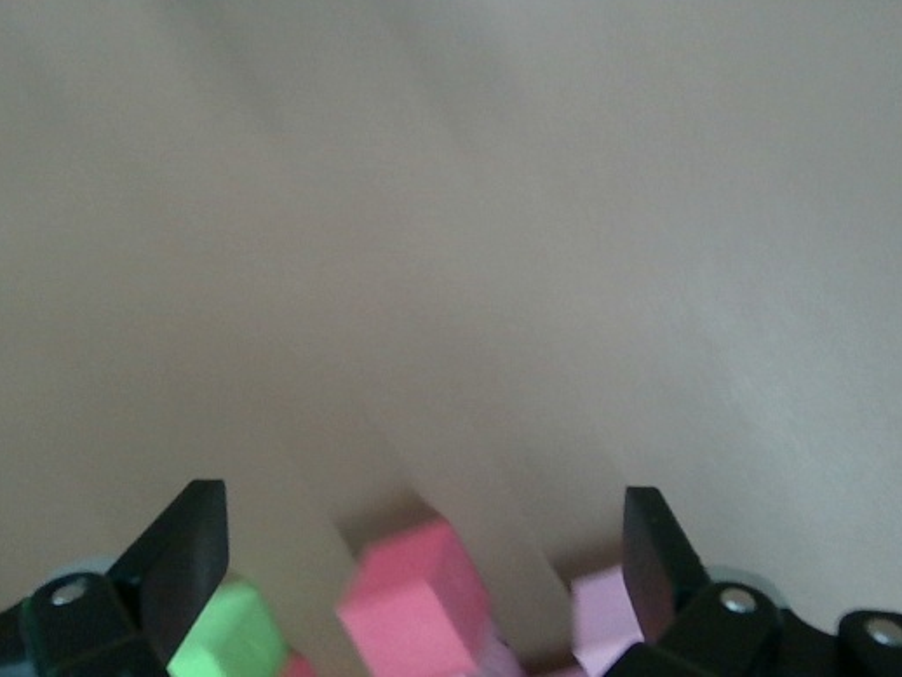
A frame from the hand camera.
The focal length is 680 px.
Q: Keeping the green block @ 232,641 where it is, which way must the pink block @ 415,608 be moved to reach it, right or left?
A: left
Q: fingertips short of the green block @ 232,641 after moving the gripper 40 cm forward?
A: no
